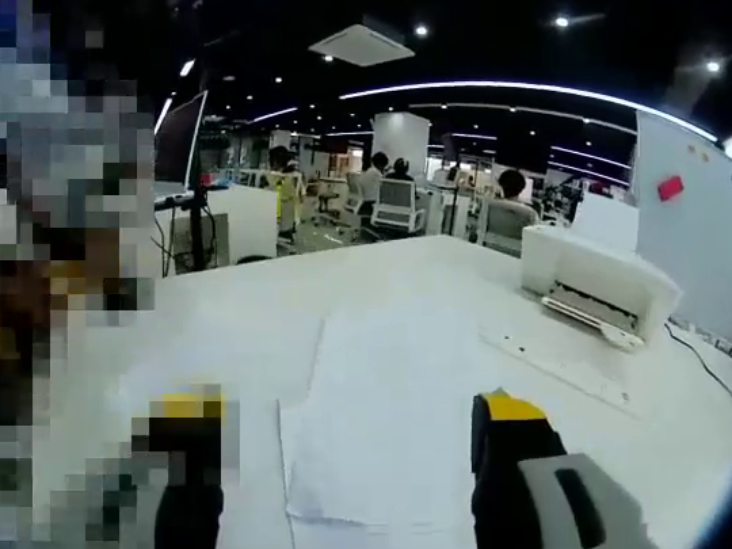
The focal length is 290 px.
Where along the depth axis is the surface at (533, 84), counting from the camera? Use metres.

2.643m

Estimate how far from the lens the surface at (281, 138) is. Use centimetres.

486.1cm

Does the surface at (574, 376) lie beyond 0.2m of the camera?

Yes

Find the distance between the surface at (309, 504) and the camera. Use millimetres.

149mm

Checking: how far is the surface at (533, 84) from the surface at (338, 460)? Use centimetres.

425.1cm

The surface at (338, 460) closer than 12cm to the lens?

No

